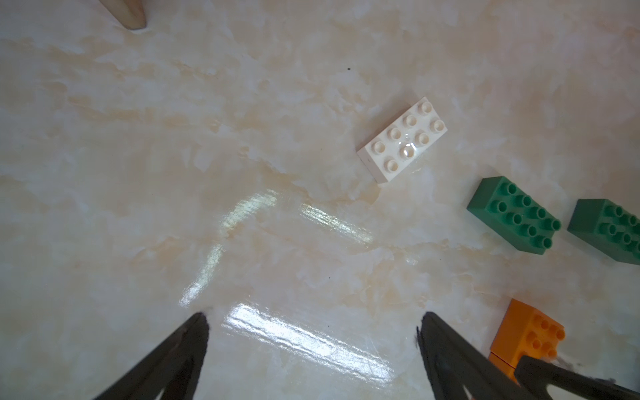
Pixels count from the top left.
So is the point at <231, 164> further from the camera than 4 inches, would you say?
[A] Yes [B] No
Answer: [A] Yes
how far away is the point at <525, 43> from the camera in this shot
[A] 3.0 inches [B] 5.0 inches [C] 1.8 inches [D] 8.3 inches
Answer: [D] 8.3 inches
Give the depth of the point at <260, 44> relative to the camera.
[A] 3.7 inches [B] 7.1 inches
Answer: [B] 7.1 inches
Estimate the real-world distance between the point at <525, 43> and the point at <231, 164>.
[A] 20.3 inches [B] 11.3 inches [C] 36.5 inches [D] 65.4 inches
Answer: [B] 11.3 inches
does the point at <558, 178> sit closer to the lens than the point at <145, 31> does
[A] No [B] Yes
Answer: [A] No
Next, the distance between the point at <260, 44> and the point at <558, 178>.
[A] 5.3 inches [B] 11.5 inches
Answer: [B] 11.5 inches
